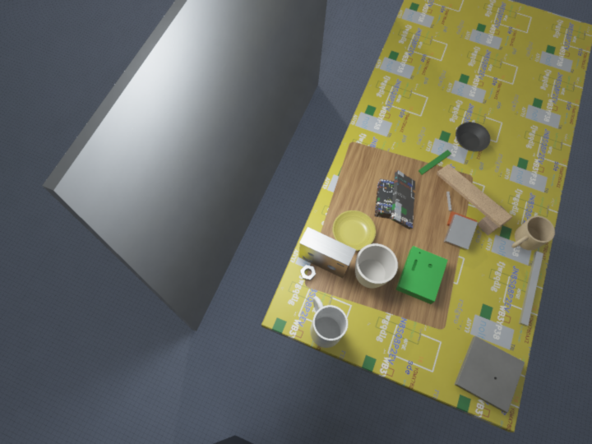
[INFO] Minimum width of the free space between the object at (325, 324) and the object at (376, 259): 10.0 centimetres
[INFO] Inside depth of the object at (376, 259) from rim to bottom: 7.5 centimetres
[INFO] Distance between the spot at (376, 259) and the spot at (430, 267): 13.3 centimetres
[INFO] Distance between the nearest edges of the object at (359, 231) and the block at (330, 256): 2.5 centimetres
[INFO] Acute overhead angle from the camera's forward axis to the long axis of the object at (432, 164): 49°
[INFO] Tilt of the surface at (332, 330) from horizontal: 0°
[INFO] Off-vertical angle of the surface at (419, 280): 90°
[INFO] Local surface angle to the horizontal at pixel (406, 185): 37°
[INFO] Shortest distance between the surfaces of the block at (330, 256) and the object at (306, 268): 1.1 centimetres
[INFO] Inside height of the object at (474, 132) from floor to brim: 2.3 centimetres
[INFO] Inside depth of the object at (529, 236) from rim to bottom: 5.8 centimetres
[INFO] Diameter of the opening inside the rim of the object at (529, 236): 6.4 centimetres
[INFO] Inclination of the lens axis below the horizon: 67°
